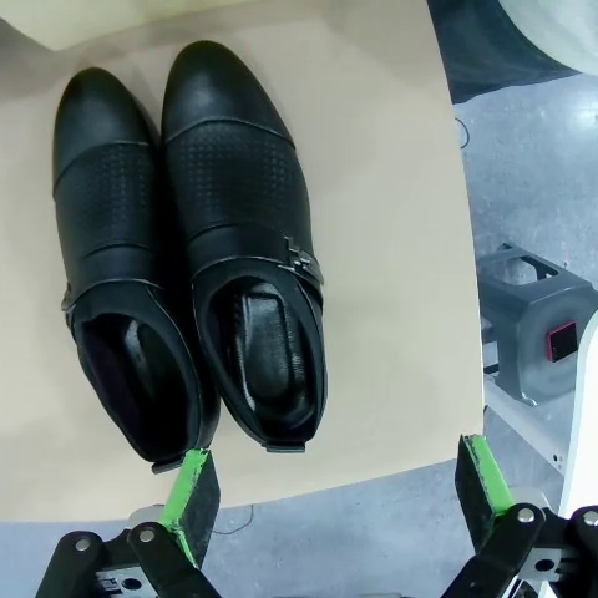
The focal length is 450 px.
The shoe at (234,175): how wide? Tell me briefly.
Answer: To fit around the shoe at (234,175), the fingers should spread 7.7 cm.
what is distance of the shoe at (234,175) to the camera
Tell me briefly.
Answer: The range from the camera to the shoe at (234,175) is 26.1 cm.
